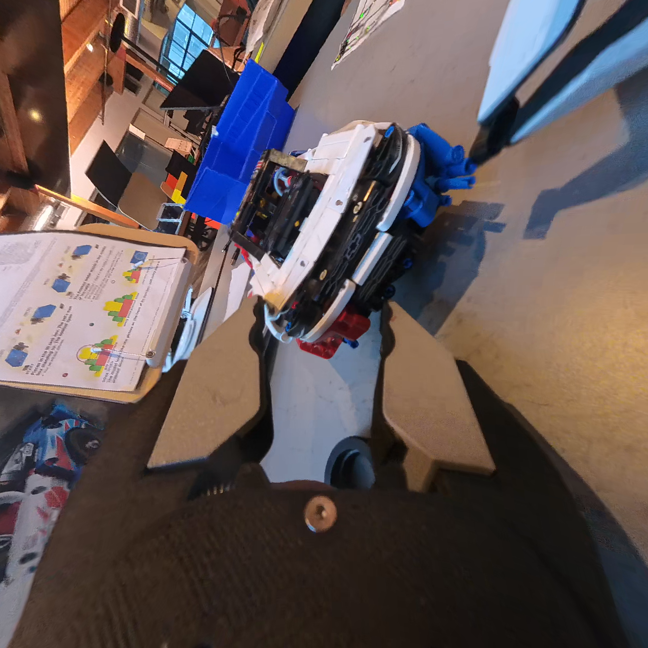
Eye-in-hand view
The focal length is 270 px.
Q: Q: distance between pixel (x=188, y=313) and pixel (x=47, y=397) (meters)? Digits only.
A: 0.358
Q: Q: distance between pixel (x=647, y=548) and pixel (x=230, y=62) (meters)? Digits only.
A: 1.277
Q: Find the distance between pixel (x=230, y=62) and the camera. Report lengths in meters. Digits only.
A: 0.882
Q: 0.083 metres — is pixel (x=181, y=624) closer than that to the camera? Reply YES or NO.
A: YES.
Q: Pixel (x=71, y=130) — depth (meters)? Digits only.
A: 4.983
